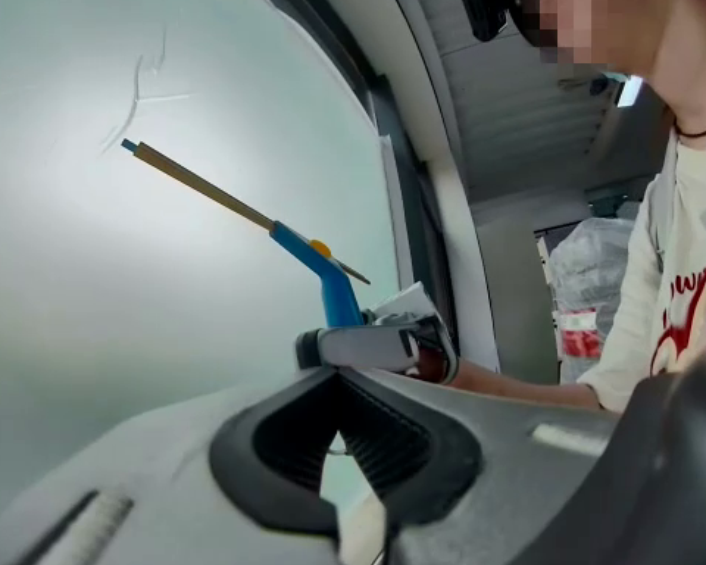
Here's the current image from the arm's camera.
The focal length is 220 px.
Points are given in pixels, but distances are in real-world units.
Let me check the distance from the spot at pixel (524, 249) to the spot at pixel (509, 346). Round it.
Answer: 65 cm
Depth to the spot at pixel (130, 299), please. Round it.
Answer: 14 cm
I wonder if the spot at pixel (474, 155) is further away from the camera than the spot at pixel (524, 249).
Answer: yes
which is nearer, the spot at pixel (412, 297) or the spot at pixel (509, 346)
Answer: the spot at pixel (412, 297)
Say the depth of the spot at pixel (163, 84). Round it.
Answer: 15 cm
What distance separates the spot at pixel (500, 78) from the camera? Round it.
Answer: 113 cm
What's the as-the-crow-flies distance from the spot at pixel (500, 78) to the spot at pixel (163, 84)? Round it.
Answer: 215 cm
